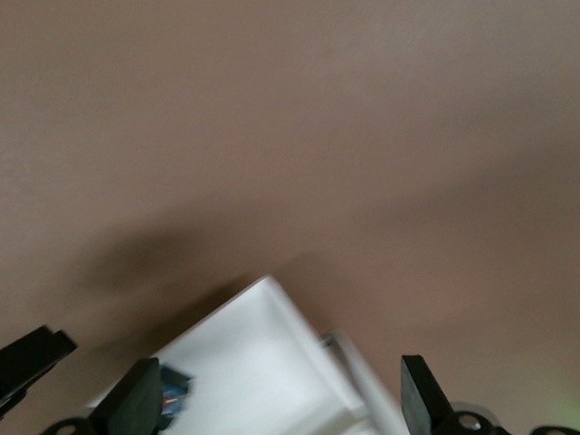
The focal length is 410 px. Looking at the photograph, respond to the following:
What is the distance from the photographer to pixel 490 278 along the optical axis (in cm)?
47.9

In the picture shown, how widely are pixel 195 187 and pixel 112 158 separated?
8.5cm

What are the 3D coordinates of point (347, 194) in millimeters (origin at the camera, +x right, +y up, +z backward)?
(62, 25, -443)

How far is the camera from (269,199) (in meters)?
0.435

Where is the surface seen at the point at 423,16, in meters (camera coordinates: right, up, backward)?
(0.138, 0.209, -0.415)

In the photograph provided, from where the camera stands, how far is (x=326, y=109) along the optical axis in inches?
16.66

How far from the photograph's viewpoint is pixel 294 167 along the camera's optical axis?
0.431 m

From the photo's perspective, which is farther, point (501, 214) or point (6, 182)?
point (501, 214)

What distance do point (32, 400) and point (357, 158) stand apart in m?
0.436

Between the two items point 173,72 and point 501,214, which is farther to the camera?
point 501,214

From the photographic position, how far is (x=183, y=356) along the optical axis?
0.373m

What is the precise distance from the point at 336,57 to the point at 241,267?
0.793ft

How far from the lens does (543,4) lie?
42.4 centimetres

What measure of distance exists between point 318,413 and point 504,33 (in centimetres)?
43.8

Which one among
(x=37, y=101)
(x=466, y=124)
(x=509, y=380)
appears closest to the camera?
(x=37, y=101)

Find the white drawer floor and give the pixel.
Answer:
(273,382)

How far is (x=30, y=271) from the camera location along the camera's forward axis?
423 millimetres

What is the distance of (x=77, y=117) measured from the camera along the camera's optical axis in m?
0.400
